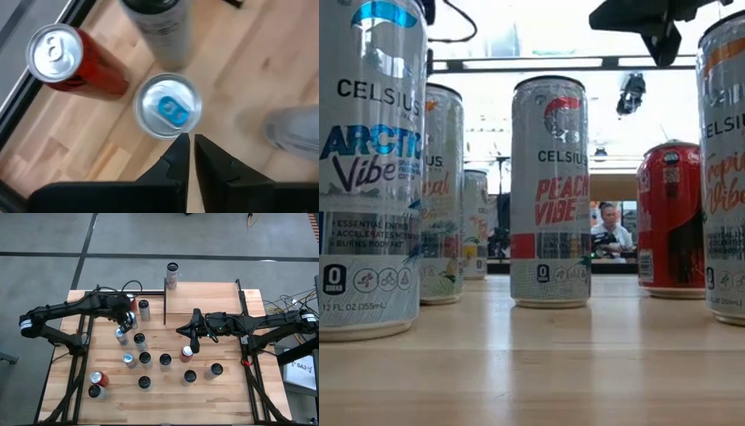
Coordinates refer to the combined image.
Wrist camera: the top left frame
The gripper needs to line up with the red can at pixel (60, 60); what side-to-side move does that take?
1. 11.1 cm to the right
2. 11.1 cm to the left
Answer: 2.
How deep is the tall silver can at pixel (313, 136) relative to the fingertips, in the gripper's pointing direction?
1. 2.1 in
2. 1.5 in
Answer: 2.
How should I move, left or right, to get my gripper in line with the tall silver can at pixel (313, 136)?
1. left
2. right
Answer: 2.
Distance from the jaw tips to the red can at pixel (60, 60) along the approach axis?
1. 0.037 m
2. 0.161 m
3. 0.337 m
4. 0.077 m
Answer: 4.
